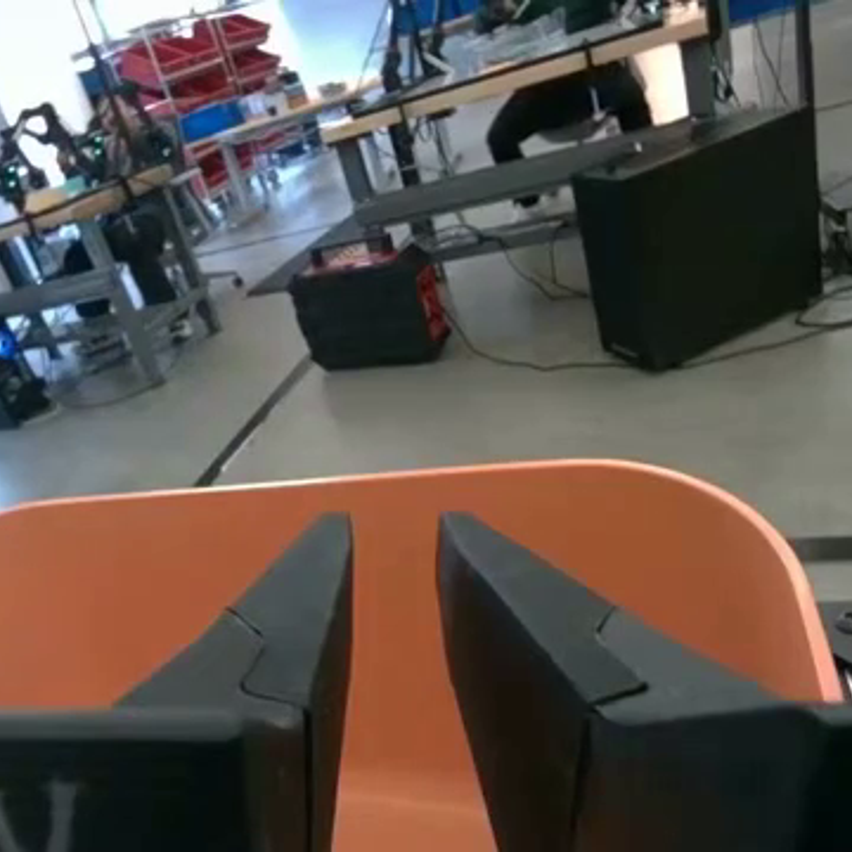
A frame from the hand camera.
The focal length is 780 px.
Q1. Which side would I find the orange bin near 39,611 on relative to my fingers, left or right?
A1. left

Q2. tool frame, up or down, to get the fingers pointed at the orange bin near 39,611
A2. down

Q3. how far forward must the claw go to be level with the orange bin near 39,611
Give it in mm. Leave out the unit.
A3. 153

